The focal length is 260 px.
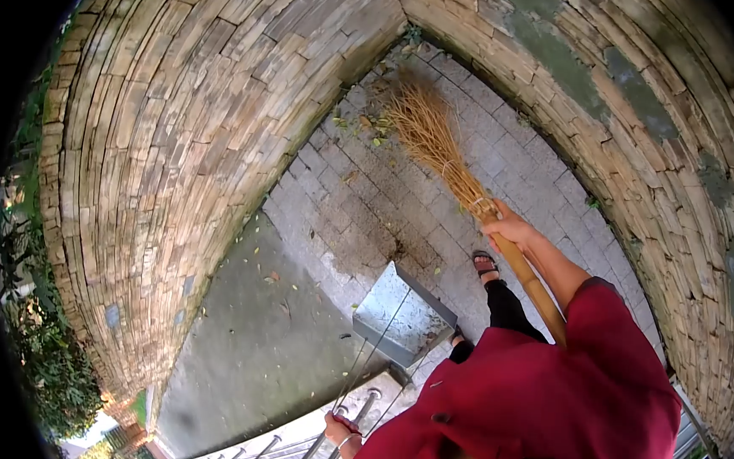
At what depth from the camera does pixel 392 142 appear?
1.15m

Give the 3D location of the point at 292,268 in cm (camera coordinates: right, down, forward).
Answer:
(-43.1, 21.8, 145.4)

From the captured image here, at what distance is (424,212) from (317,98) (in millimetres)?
728

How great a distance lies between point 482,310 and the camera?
1066 mm

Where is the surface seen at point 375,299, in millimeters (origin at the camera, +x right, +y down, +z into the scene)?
(30, 275, 1007)

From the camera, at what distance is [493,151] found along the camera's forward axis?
982mm

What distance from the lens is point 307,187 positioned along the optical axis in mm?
1353

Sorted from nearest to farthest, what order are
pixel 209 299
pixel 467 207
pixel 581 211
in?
pixel 467 207 → pixel 581 211 → pixel 209 299

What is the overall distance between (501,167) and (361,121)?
68.1 centimetres

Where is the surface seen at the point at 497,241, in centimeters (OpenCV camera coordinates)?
(23.9, 2.0, 44.1)

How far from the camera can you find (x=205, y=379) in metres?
1.94

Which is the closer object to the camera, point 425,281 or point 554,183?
point 554,183

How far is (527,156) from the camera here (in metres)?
0.92

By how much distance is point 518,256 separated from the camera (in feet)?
1.30

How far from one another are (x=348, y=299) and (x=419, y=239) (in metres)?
0.50

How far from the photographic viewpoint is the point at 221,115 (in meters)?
0.80

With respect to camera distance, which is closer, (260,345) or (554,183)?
(554,183)

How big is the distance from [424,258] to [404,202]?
271mm

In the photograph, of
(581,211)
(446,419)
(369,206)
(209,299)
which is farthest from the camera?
(209,299)

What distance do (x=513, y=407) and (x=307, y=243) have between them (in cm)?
131.2

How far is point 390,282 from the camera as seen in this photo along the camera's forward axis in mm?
957

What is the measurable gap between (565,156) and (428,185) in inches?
24.69

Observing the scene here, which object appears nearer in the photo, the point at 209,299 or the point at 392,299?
the point at 392,299
